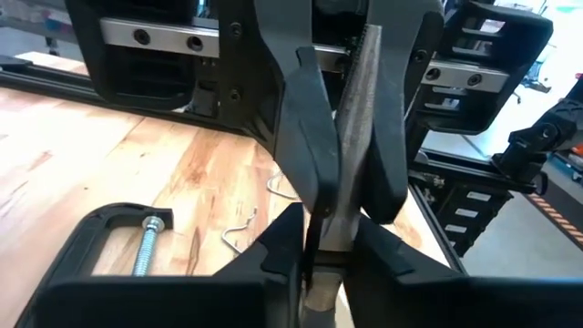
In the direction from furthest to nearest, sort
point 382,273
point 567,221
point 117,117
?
point 567,221
point 117,117
point 382,273

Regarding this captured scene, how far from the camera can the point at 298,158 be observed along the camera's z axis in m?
0.073

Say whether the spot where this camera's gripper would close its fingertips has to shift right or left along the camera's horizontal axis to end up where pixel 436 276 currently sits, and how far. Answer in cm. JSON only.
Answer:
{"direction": "right", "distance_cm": 1.8}

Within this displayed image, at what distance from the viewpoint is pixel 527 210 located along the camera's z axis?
216.4 centimetres

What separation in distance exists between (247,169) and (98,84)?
0.320 m

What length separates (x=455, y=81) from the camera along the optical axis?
13.2 cm

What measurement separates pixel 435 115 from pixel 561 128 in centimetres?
52.2

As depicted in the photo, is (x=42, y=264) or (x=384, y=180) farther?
(x=42, y=264)

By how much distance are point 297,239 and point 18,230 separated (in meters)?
0.323

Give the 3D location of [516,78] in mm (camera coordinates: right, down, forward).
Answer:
(99, -39, 130)

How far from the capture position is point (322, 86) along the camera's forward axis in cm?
7.9

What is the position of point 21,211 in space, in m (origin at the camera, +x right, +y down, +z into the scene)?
(-0.268, 0.044, 0.287)

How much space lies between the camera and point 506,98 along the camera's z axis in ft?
0.448

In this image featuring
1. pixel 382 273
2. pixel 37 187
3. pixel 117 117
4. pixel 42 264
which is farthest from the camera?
pixel 117 117

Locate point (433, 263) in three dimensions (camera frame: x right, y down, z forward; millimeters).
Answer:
(30, 21, 63)

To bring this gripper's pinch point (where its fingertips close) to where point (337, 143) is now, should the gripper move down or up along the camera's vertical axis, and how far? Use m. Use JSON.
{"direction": "up", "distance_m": 0.024}

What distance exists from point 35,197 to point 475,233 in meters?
0.724

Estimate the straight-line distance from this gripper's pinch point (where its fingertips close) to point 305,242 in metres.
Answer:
0.028

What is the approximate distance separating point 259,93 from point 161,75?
53mm

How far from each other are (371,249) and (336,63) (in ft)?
0.268

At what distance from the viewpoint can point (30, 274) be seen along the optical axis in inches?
9.43

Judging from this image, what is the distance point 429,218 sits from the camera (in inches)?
17.30

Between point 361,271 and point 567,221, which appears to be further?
point 567,221

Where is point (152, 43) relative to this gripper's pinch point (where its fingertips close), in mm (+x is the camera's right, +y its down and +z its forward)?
(-66, -68, 6)

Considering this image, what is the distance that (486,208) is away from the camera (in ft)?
1.896

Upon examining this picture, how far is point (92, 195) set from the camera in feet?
1.064

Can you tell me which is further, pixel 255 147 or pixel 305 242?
pixel 255 147
